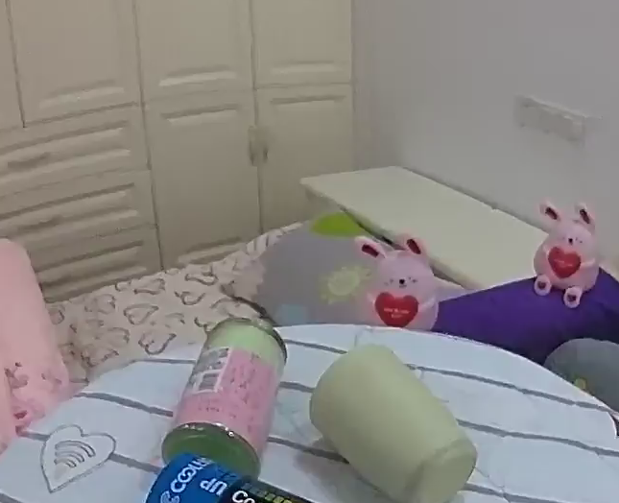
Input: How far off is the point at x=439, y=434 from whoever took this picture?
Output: ~0.34 m
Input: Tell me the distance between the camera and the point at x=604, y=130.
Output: ~1.25 m
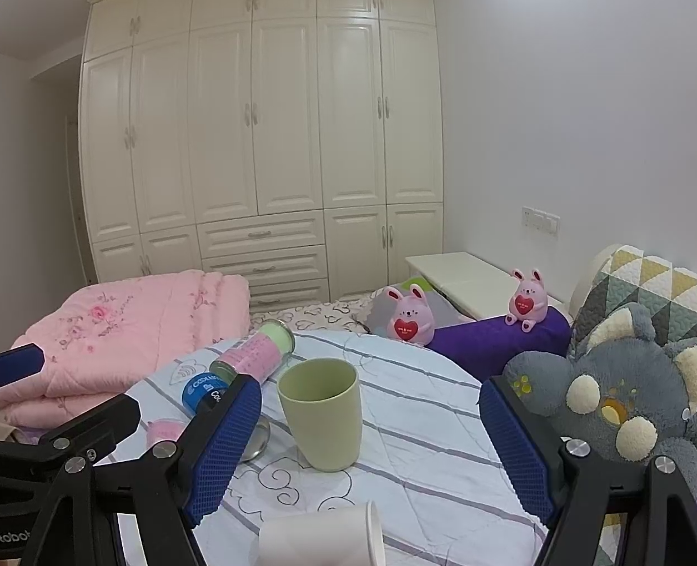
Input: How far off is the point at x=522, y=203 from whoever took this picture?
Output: ~1.36 m
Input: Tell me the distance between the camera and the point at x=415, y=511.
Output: ~0.25 m
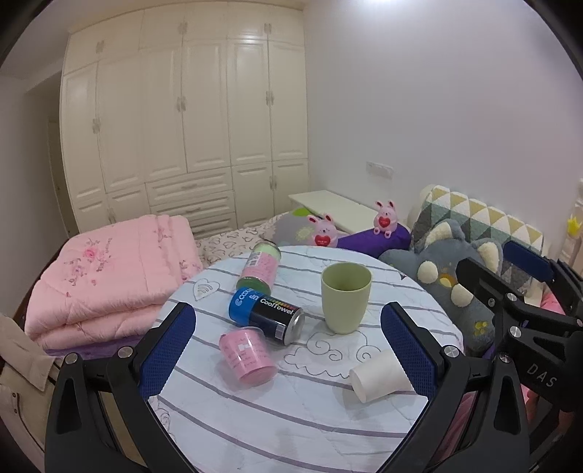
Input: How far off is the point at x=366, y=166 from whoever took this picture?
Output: ~1.50 m
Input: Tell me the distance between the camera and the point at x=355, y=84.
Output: ~1.30 m
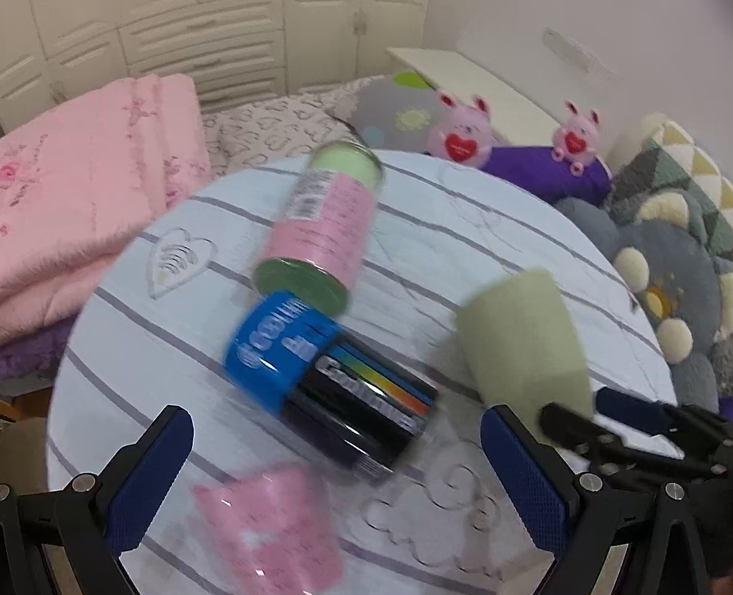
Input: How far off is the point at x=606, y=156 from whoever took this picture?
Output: ~0.73 m
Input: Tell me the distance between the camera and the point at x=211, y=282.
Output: ~0.25 m
